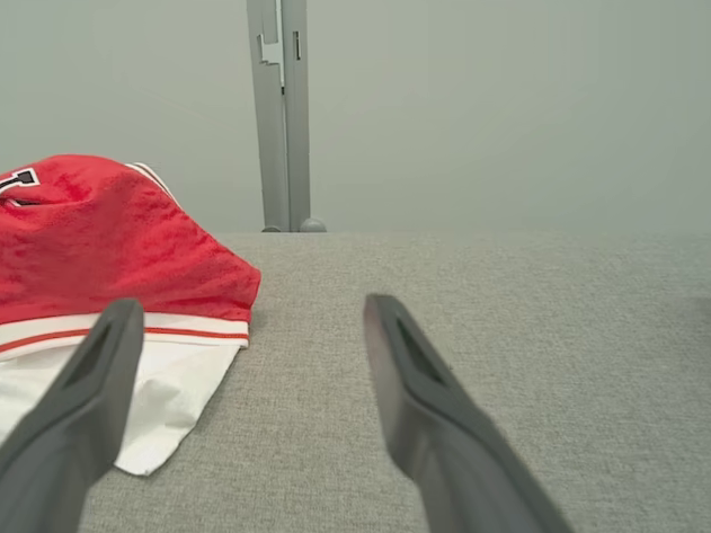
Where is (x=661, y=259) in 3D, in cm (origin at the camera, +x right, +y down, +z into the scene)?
(21.9, -0.5, 45.9)

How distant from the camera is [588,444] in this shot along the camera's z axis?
28.0cm

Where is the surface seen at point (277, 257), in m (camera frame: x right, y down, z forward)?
(-0.062, -0.007, 0.446)

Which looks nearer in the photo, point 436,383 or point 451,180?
point 436,383

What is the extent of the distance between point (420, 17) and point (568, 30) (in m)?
0.172

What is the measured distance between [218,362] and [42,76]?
2.118ft

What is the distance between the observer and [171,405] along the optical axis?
26.1 cm

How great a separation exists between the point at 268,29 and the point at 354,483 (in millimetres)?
621

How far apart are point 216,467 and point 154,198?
0.153 m

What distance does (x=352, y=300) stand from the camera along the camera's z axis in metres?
0.381

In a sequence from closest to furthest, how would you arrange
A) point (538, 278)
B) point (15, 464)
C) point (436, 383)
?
point (15, 464) < point (436, 383) < point (538, 278)

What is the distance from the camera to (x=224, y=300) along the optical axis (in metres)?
0.327

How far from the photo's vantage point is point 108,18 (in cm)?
69.0

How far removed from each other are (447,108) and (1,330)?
63.7 cm

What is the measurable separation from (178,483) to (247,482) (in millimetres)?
31

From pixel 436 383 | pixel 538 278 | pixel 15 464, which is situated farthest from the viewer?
pixel 538 278

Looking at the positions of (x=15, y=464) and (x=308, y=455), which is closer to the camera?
(x=15, y=464)

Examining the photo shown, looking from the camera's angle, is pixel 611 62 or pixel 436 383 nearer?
pixel 436 383

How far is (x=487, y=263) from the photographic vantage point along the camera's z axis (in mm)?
445

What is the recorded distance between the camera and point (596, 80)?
2.452 feet

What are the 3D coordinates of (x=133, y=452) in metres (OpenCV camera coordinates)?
(-0.104, 0.089, 0.248)

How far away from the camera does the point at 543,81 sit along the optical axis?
747mm

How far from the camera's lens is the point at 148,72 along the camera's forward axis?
2.378 ft
